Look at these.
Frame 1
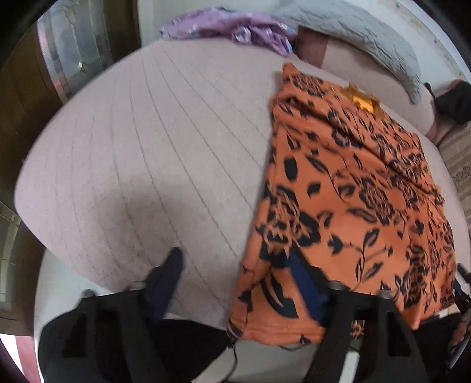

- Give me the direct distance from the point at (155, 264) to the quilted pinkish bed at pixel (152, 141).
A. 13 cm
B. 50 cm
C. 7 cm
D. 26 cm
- A. 13 cm
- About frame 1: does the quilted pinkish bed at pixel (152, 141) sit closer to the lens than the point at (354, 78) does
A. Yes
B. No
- A. Yes
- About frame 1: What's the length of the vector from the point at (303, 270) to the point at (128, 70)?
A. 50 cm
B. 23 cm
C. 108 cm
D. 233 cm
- A. 50 cm
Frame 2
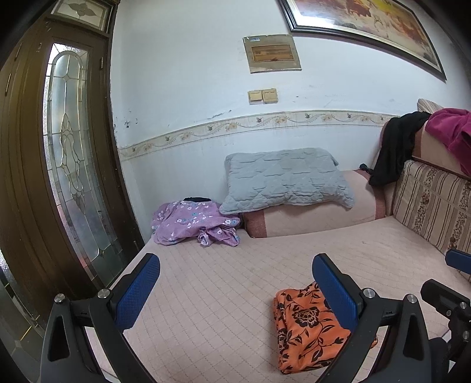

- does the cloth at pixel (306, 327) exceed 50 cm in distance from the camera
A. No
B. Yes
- A. No
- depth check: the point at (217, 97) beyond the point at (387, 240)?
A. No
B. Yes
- B. Yes
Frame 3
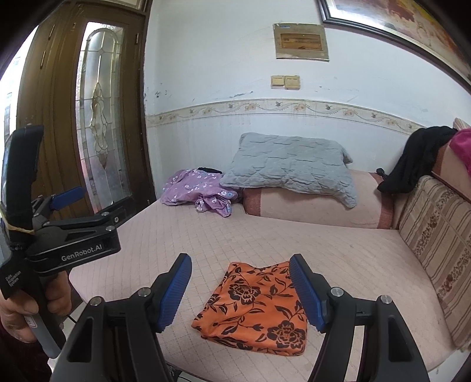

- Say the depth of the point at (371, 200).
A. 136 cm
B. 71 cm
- B. 71 cm
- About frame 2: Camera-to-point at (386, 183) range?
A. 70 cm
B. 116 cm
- A. 70 cm
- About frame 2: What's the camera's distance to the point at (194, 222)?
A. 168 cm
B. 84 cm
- B. 84 cm
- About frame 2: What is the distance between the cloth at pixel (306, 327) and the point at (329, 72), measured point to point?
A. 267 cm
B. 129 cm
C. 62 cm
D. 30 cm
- B. 129 cm
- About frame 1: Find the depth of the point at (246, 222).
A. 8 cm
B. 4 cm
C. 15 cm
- C. 15 cm
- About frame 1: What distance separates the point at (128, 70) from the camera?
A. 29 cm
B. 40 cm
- A. 29 cm
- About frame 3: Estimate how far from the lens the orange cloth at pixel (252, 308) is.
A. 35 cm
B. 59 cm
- A. 35 cm
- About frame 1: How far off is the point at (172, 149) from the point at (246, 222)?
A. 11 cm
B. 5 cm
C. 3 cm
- A. 11 cm
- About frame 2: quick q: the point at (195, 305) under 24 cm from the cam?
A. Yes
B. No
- B. No
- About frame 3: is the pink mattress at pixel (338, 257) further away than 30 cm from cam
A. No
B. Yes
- B. Yes
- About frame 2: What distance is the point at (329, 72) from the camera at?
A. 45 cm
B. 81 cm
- B. 81 cm
